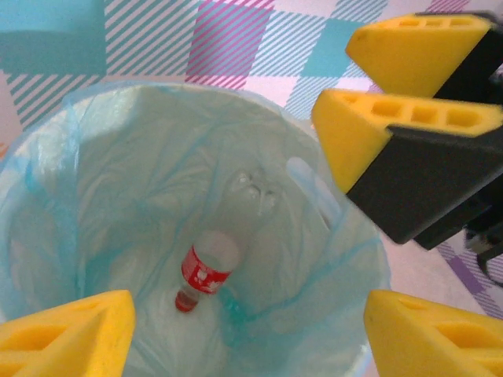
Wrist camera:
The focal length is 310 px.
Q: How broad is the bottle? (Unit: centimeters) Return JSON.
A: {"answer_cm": 6.2}
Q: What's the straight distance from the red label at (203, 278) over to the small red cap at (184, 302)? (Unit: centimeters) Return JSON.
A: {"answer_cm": 8.9}
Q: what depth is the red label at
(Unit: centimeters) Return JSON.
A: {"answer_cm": 36.6}
